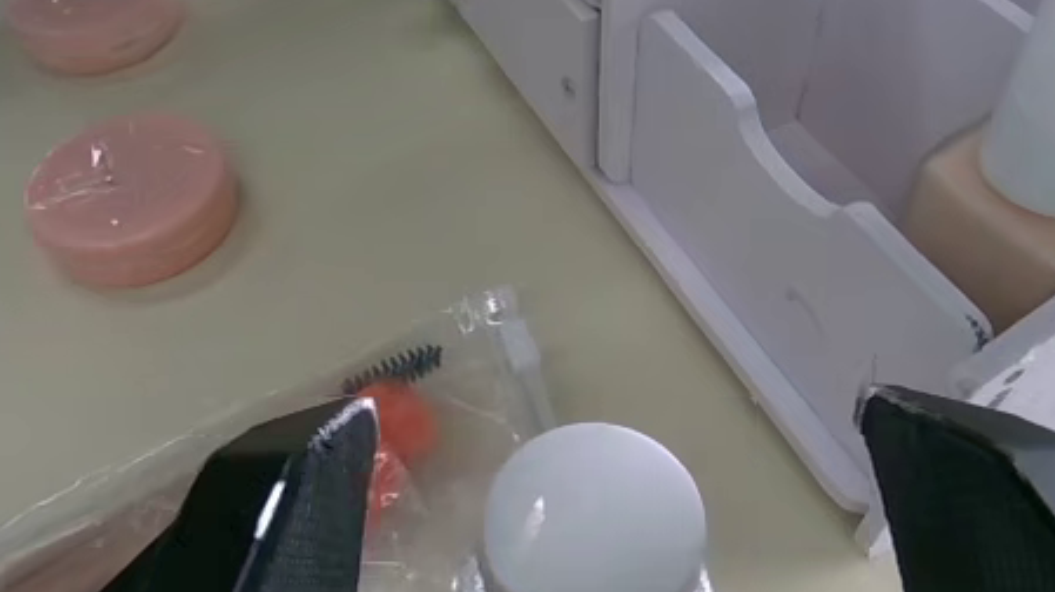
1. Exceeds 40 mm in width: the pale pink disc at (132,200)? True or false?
True
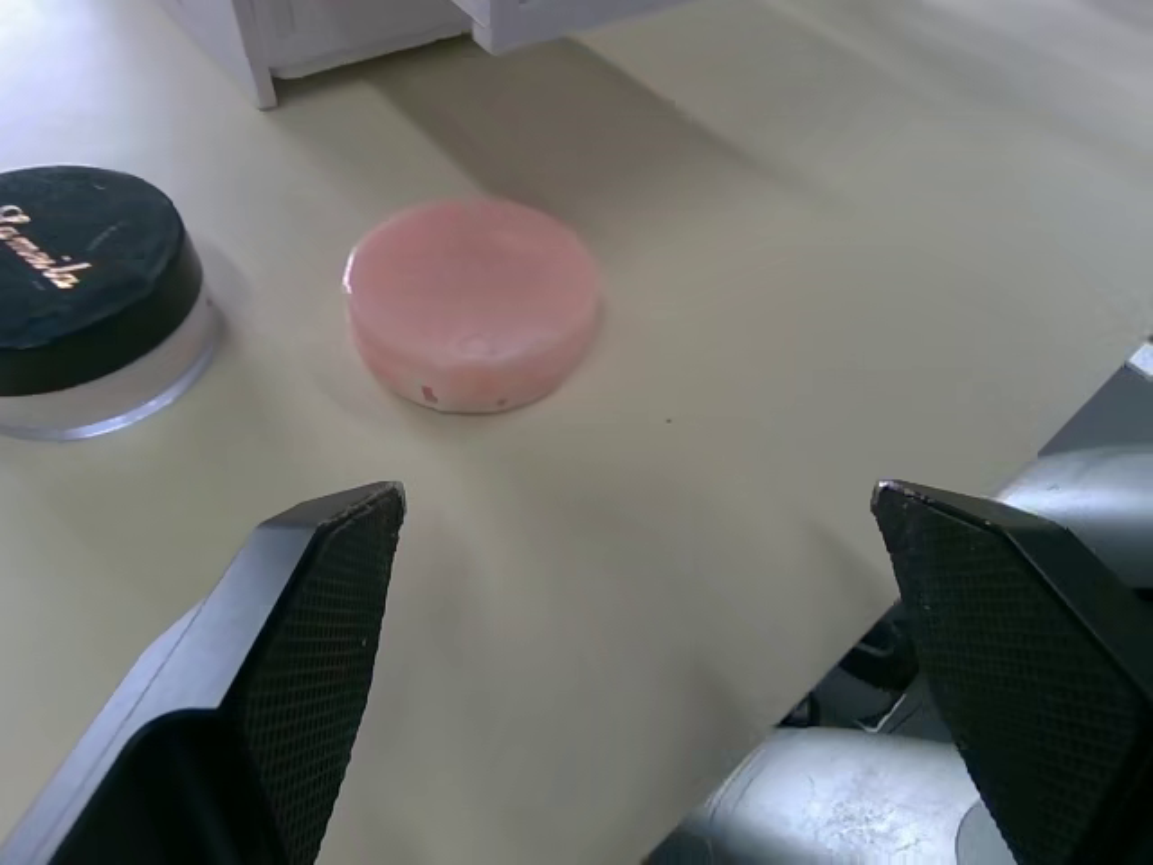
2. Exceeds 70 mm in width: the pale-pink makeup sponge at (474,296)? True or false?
False
